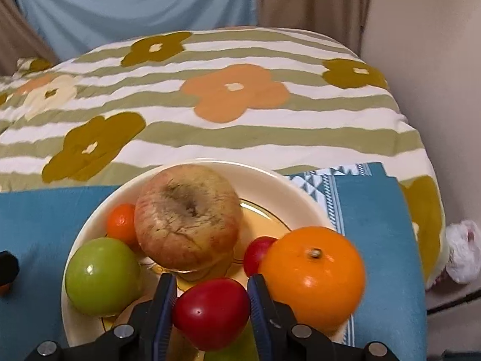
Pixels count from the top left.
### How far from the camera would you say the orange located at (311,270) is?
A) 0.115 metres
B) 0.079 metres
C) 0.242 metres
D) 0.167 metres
A)

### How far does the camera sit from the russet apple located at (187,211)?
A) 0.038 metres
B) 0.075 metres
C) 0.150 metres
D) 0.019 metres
C)

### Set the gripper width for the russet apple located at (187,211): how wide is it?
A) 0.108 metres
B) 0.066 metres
B)

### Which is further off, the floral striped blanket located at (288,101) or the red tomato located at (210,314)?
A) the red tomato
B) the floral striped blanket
B)

